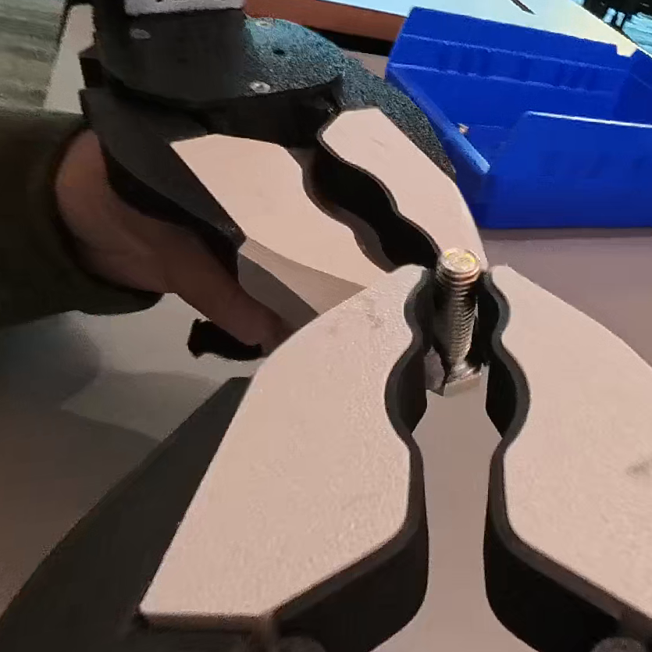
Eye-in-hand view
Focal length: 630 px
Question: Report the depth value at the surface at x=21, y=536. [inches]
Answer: 10.2 in.

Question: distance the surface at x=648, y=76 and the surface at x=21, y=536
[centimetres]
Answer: 67.3 cm.

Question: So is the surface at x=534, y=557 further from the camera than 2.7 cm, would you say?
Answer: Yes.

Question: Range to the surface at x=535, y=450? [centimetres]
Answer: 7.9 cm.

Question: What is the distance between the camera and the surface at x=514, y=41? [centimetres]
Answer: 58.7 cm.

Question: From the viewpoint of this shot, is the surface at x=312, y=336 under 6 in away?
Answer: Yes.

